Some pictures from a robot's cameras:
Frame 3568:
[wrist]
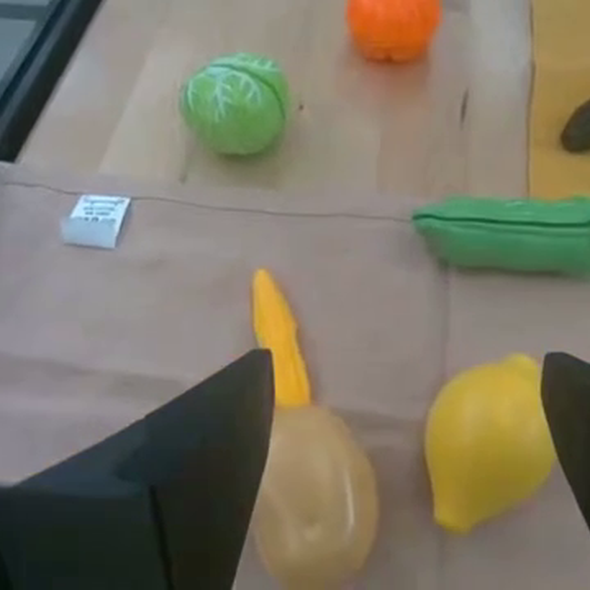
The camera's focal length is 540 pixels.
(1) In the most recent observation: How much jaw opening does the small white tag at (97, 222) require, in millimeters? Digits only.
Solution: 28
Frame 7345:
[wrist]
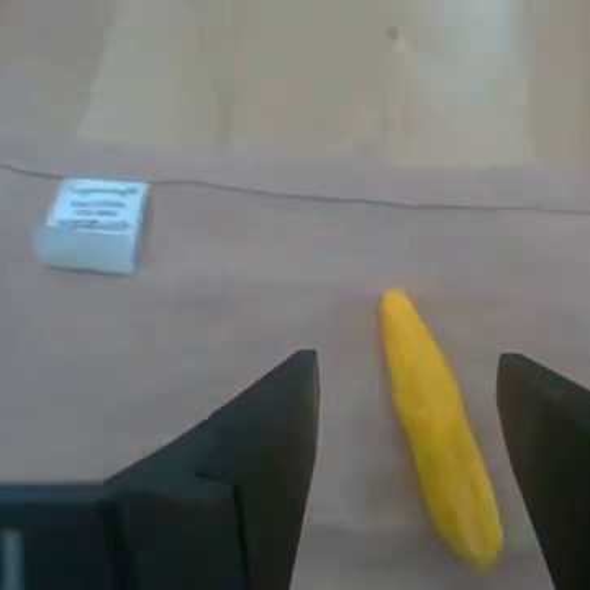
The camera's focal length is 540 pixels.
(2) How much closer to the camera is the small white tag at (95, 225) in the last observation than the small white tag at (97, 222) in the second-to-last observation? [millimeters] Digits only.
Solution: 103
